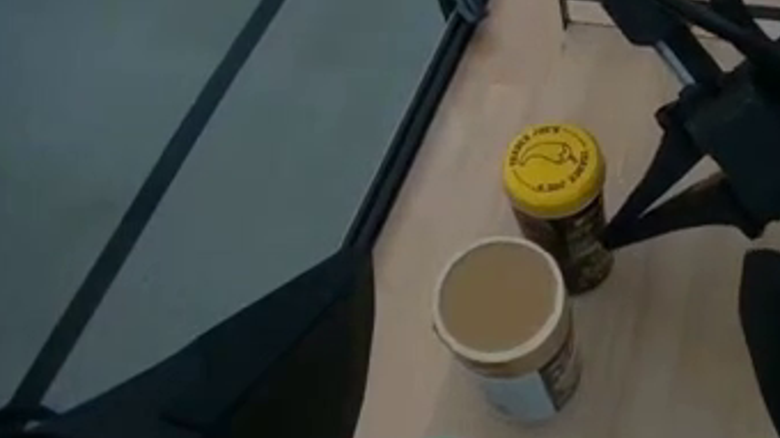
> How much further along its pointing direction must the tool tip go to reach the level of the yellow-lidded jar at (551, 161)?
0.236 meters.
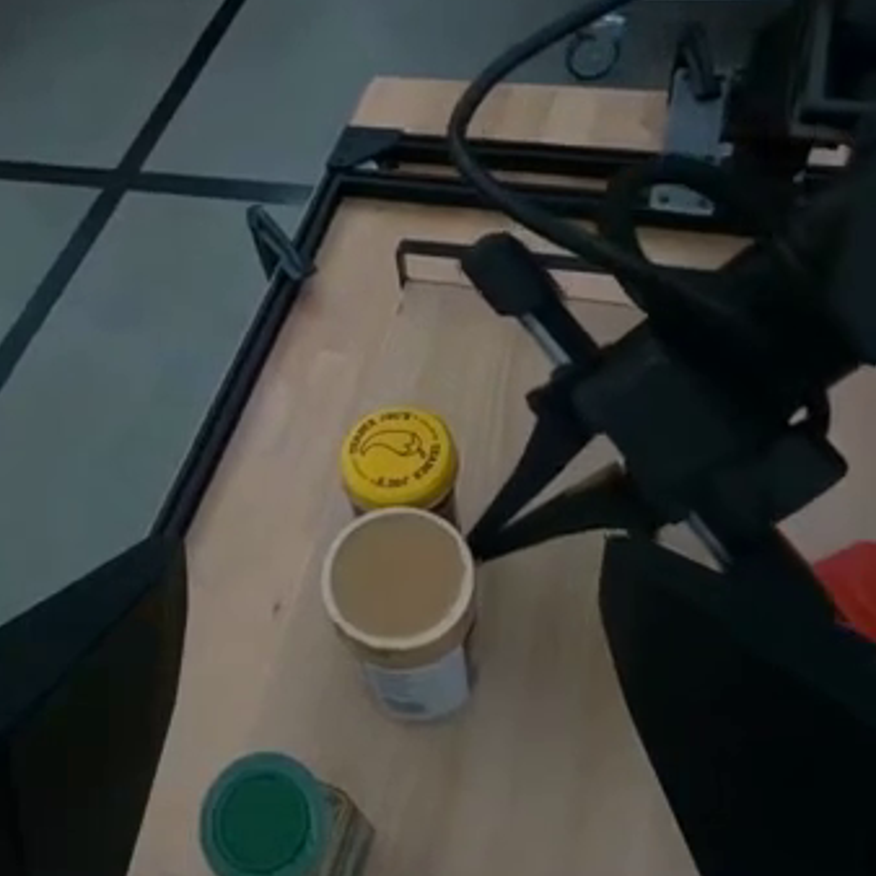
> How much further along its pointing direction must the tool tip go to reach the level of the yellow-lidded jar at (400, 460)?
0.225 meters.
